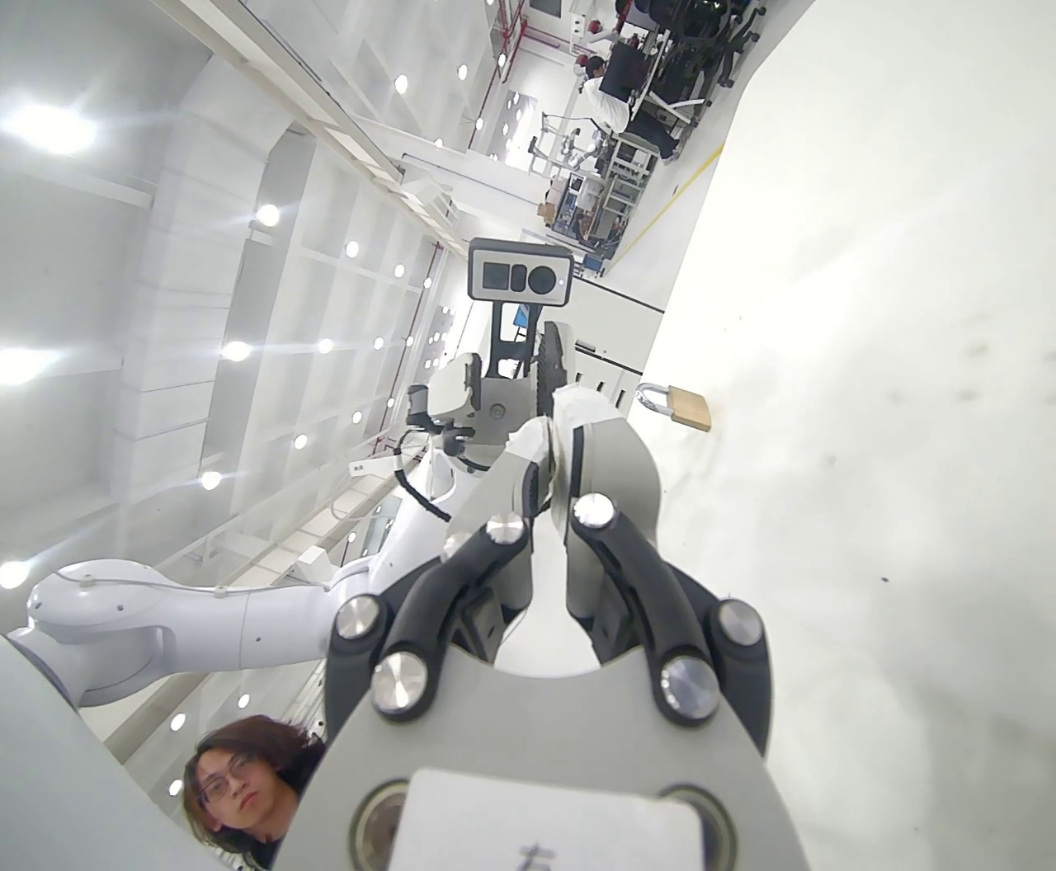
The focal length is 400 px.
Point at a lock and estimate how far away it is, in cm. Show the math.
Pixel: (685, 405)
Endpoints: (636, 390), (710, 416)
Apparent size = √((710 − 636)² + (416 − 390)²) = 78 px
Actual size ≈ 6.5 cm
Depth = focal length × actual size / apparent size = 400 × 6.5 / 78 = 33.3 cm
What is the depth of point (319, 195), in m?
3.880
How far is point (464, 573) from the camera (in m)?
0.076
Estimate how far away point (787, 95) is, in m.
0.360
